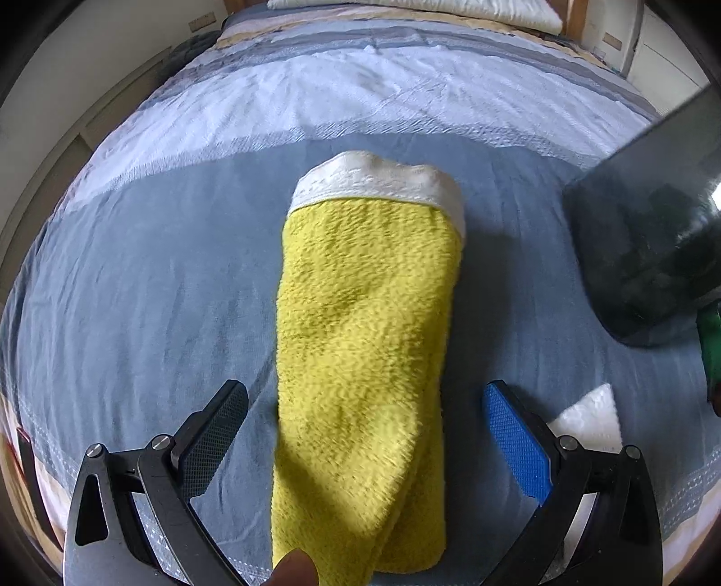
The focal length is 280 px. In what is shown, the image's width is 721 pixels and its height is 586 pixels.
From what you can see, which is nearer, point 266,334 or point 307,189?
point 307,189

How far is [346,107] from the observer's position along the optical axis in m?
0.205

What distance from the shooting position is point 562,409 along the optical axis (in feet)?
0.337

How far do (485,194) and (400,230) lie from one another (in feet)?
0.316

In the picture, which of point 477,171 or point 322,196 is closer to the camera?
point 322,196

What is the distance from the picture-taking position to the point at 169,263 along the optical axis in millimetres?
153

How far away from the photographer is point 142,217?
0.178m

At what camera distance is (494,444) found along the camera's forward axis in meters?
0.101

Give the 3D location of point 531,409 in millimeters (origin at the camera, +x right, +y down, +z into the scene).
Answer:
(77, 46, 104)

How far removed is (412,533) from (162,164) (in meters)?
0.353

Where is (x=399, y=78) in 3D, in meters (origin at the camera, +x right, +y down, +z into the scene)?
(0.041, -0.254, 0.231)

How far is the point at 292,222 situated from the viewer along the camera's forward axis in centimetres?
10.0

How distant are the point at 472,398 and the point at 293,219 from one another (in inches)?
4.09

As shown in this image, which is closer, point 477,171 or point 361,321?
point 361,321

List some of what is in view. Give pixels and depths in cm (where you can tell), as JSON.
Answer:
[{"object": "blue bedspread", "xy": [135, 293], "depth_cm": 14.7}, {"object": "pillow", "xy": [450, 4]}, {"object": "folded yellow towel", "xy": [365, 343]}, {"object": "dark glass container", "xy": [653, 244]}]

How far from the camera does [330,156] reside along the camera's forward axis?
0.575 ft

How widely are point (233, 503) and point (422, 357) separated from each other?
111mm

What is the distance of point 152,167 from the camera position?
213 mm
